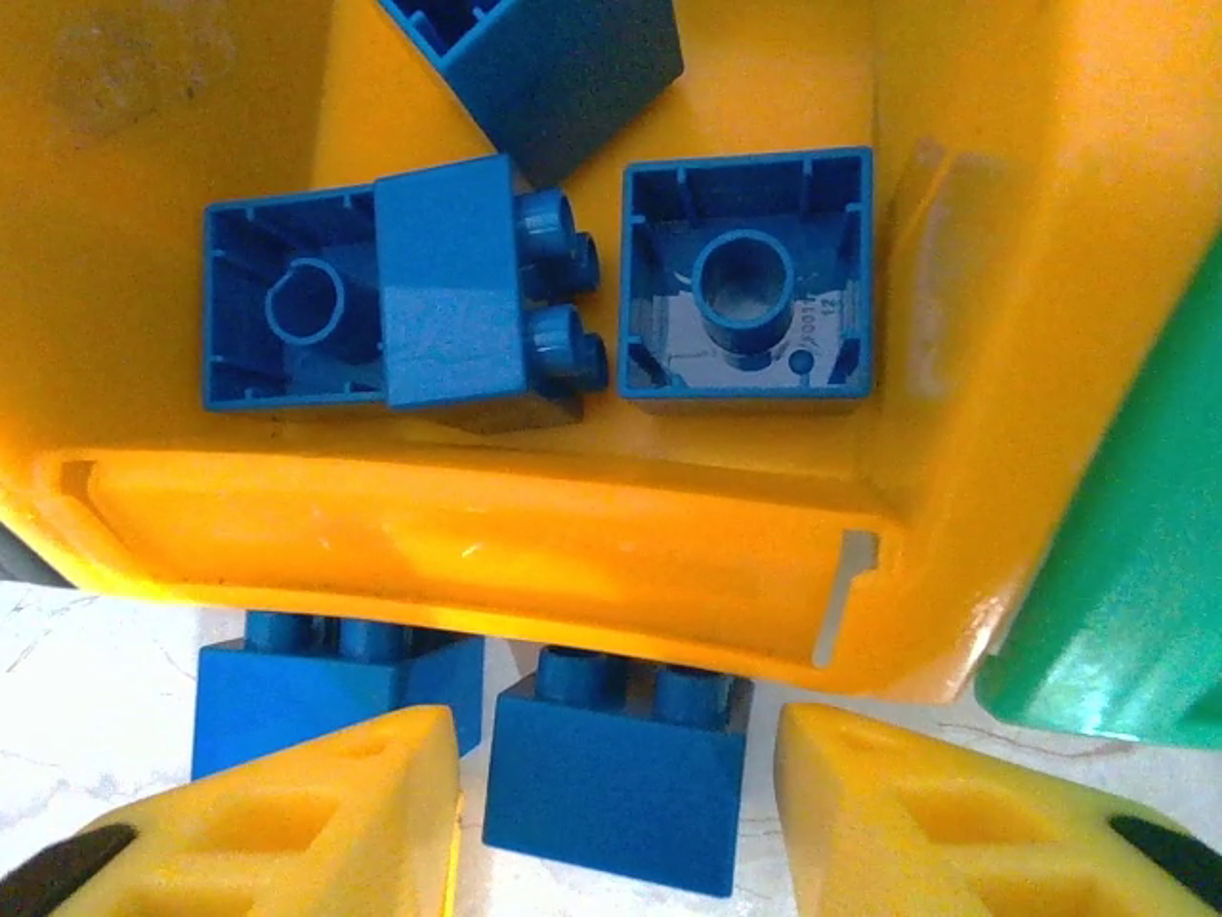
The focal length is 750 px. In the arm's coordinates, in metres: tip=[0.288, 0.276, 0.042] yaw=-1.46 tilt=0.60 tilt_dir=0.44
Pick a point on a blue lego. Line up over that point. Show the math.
Blue lego: at (615, 774)
Where the gripper would land: (614, 744)
Offset right in the image ≈ 0.000 m
Offset up in the image ≈ -0.003 m
Image right, in the arm's axes = (cos(yaw), sin(yaw)) = (cos(-1.46), sin(-1.46)) = (0.111, -0.994)
Image up, in the arm's axes = (-sin(yaw), cos(yaw)) = (0.994, 0.111)
Move = offset right * image right + offset up * image up = 0.000 * (0.111, -0.994) + (-0.003) * (0.994, 0.111) = (-0.003, 0.000) m
New position = tip + move = (0.288, 0.276) + (-0.003, 0.000) = (0.285, 0.276) m
Length of the move = sqrt((-0.003)^2 + 0.000^2) = 0.003 m
Lined up already (within 0.02 m)? 0.003 < 0.02, so yes
